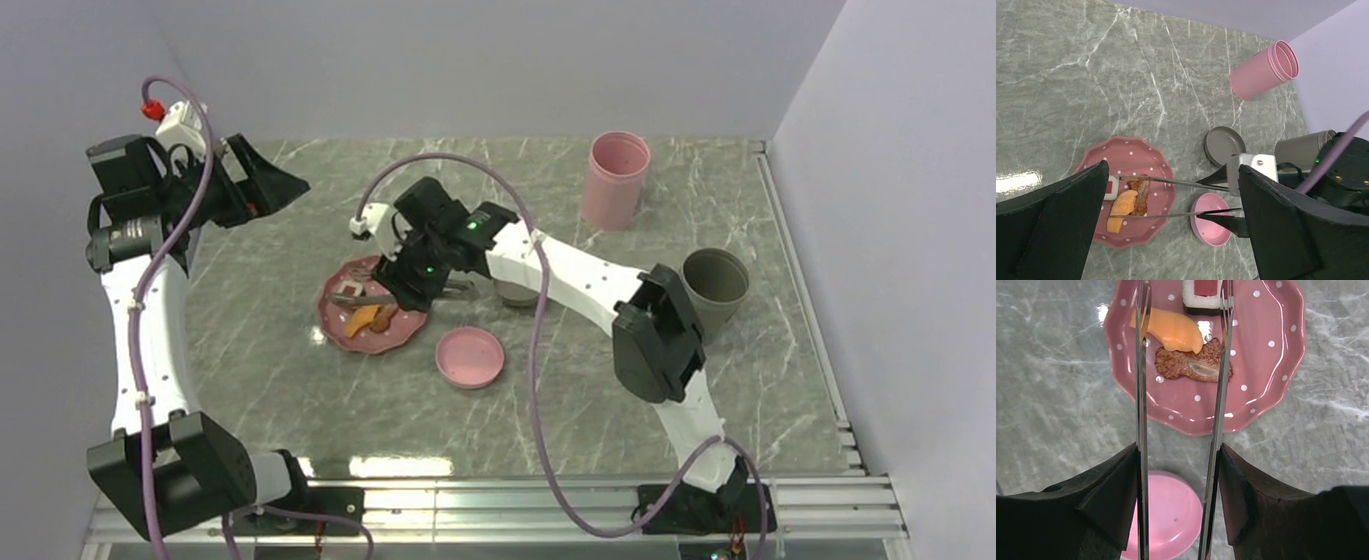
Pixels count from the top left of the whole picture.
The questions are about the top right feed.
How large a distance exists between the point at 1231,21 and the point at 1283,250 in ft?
2.484

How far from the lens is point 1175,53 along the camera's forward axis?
0.579 meters

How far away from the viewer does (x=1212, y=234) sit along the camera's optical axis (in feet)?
1.636

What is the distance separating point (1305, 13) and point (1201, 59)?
0.450 metres

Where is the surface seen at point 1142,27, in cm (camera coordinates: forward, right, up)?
(53.8, -9.3, 27.0)

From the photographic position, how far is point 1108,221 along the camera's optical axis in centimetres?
38.6

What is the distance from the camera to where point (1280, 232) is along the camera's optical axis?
0.282 feet

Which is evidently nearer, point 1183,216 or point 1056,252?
point 1056,252

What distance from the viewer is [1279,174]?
11.75 inches

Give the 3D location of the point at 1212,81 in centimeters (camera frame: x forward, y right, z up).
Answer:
(63.5, 8.7, 16.9)

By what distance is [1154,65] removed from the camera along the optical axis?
532 mm

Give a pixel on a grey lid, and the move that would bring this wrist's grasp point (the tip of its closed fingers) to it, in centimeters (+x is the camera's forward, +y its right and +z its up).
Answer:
(1225, 146), offset (44.2, 11.9, 0.4)

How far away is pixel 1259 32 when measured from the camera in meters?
0.813

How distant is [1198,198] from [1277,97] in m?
0.523

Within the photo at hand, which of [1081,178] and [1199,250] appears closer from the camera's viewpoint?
[1081,178]

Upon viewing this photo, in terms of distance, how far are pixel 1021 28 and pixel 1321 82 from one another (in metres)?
0.943

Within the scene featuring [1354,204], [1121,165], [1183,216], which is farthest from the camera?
[1183,216]

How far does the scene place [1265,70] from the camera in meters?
0.579
